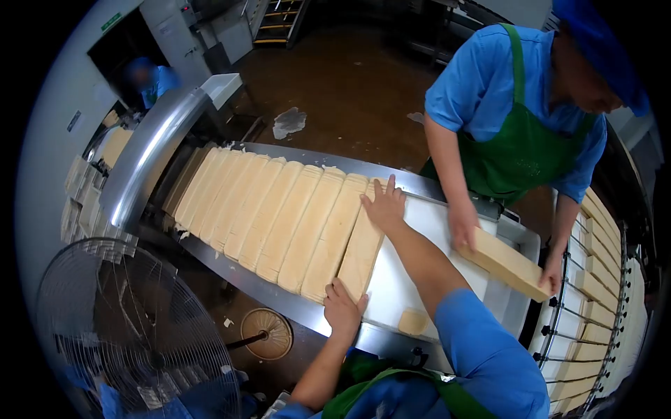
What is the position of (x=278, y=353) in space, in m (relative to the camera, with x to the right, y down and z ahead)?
(-0.482, 1.018, 1.329)

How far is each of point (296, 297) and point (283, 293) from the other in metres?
0.04

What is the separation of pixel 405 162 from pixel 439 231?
1.30 meters

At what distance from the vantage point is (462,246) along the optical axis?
1.578 feet

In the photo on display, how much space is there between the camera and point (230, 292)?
5.239 feet

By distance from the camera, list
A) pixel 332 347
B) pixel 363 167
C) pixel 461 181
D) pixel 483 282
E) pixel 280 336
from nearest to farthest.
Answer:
1. pixel 332 347
2. pixel 461 181
3. pixel 483 282
4. pixel 363 167
5. pixel 280 336

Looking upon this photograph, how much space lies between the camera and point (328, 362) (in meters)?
0.38

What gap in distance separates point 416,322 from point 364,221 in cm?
31.6

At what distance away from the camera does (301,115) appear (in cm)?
206.5

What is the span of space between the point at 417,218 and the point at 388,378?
17.71 inches

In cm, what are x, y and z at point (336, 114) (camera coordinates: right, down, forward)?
(-6.1, -100.9, 191.1)

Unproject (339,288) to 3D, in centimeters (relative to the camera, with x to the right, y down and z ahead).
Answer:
(-0.8, 17.5, 51.5)

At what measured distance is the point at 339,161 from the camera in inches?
28.50

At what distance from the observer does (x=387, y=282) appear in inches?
22.85

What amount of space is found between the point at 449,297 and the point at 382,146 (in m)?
1.72

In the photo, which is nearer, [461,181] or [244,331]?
[461,181]

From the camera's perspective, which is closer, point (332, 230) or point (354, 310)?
point (354, 310)

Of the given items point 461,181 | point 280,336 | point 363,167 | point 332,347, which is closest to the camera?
point 332,347

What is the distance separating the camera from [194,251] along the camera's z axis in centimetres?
70.9

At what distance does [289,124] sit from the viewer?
204.3 centimetres

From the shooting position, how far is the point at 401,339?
49.5 cm

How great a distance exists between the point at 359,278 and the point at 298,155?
1.658 feet
